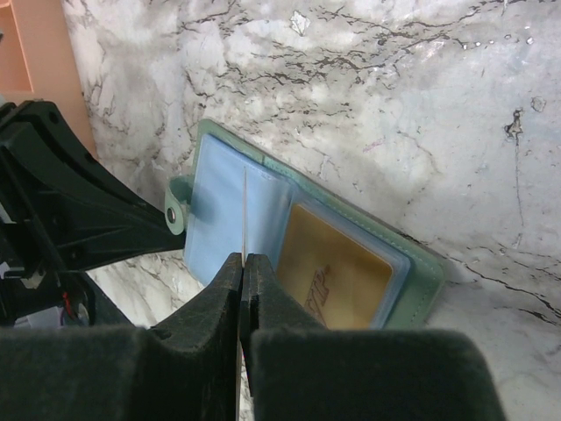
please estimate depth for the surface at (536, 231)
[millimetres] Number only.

123

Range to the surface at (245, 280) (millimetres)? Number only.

112

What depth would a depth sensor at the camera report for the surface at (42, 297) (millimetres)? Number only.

468

